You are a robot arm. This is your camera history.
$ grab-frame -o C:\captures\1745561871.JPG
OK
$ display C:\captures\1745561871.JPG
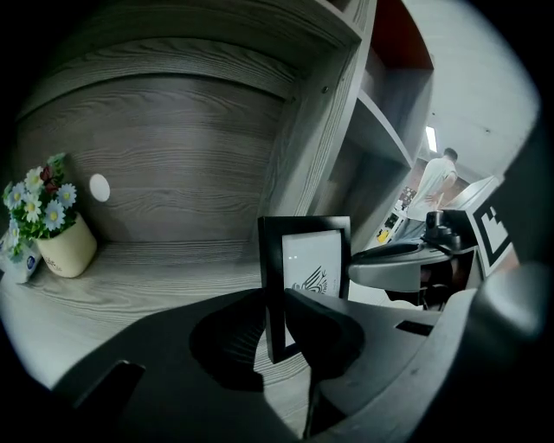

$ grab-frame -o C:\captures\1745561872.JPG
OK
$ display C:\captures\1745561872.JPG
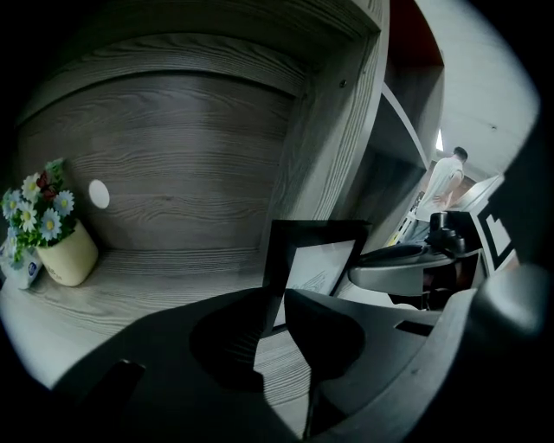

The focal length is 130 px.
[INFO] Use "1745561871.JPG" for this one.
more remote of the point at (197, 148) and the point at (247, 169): the point at (247, 169)
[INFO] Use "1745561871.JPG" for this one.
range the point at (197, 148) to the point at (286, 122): 13.8 centimeters
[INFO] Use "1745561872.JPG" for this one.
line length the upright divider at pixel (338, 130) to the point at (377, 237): 29.7 centimeters
